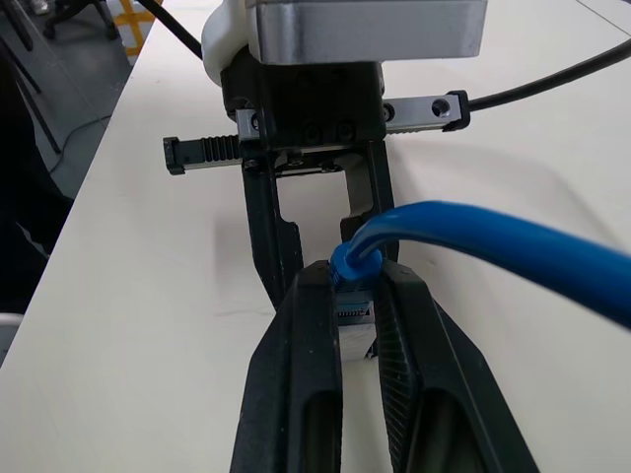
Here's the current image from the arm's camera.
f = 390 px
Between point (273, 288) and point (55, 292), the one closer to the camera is point (273, 288).
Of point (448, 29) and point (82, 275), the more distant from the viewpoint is point (82, 275).
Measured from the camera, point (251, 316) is 151 millimetres away.
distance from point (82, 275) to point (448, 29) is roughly 166 millimetres
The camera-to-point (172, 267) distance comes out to 168 millimetres.
